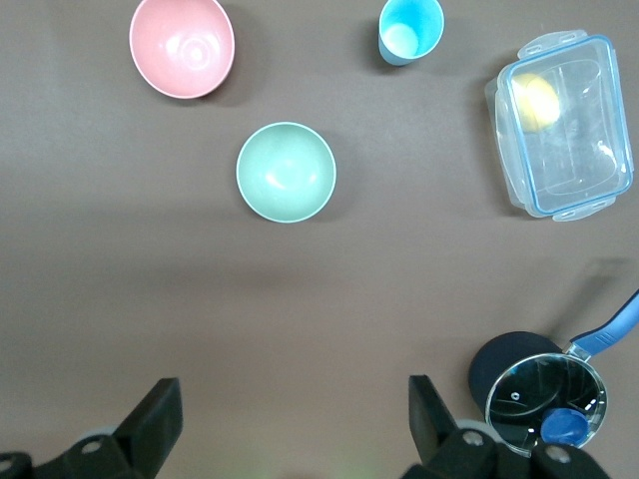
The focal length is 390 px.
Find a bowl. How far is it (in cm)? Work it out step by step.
Pixel: (181, 39)
Edge pixels: (131, 49), (234, 49)
Size in pixels = 234 − 131 = 103 px
Real size ≈ 13.6 cm
Depth = focal length × real size / size in pixels = 390 × 13.6 / 103 = 51.5 cm
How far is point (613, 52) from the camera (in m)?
0.485
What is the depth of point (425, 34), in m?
0.513
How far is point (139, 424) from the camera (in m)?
0.116
